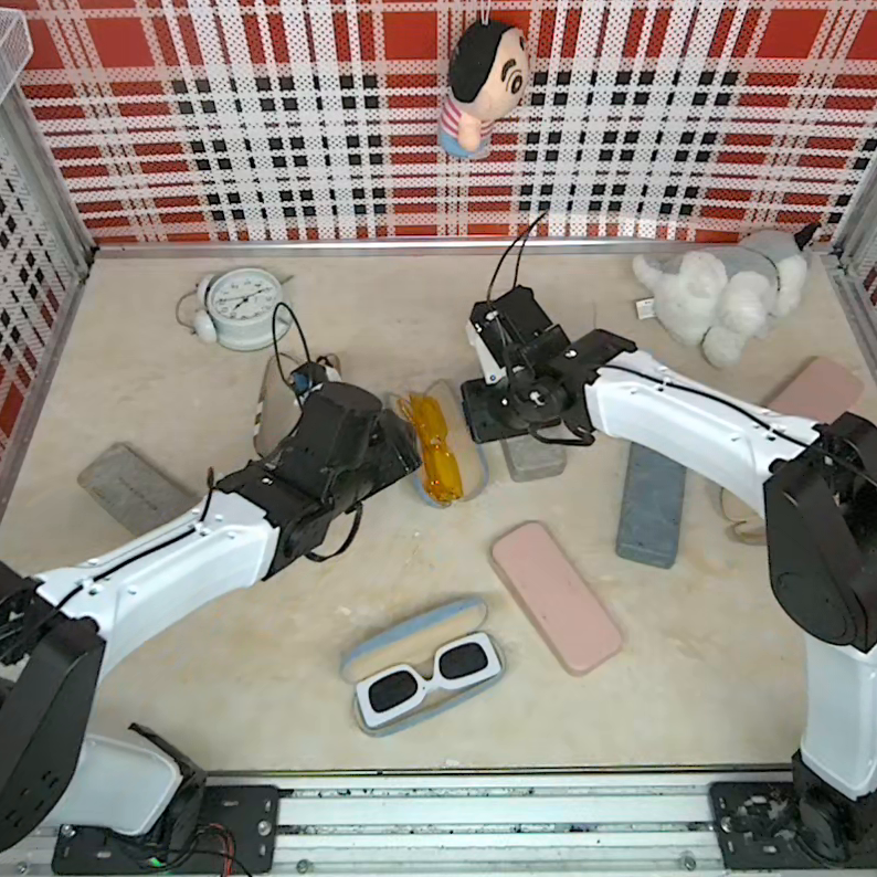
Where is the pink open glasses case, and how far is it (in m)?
(570, 615), 0.858 m
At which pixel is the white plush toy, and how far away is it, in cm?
(698, 299), 105.2 cm
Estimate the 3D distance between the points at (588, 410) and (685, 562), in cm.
35.7
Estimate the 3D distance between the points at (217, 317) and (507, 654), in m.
0.57
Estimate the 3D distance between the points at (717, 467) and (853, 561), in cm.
10.2
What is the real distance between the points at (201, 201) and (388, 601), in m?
0.67
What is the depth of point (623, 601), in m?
0.89
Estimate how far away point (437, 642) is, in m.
0.83
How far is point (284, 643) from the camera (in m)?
0.86
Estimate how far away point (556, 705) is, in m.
0.82
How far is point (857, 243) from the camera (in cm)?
123.4
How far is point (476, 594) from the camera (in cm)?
89.4
